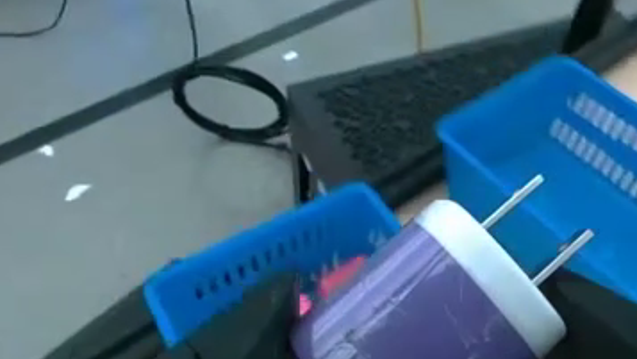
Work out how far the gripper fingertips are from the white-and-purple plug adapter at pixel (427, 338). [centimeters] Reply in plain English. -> The separation between the fingertips and the white-and-purple plug adapter at pixel (427, 338) measures 2.7 centimeters.
